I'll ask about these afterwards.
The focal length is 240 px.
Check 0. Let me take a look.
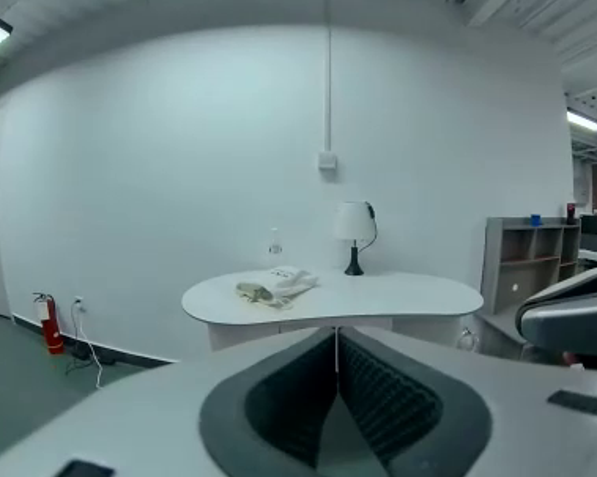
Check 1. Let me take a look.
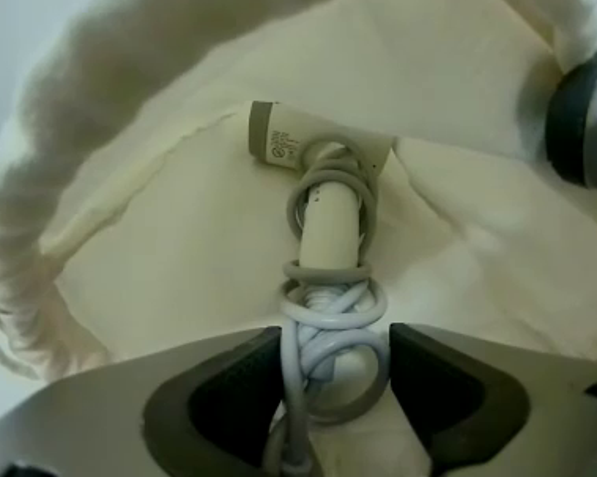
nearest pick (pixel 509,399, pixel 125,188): pixel 509,399
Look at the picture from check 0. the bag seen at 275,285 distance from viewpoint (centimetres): 86.1
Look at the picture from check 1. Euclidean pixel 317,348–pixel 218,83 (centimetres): 29.5
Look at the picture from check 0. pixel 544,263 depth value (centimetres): 112.9
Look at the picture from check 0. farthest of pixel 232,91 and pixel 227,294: pixel 232,91
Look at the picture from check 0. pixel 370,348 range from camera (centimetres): 8.8
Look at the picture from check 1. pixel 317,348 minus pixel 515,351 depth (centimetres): 3.7
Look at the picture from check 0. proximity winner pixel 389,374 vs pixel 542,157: pixel 389,374
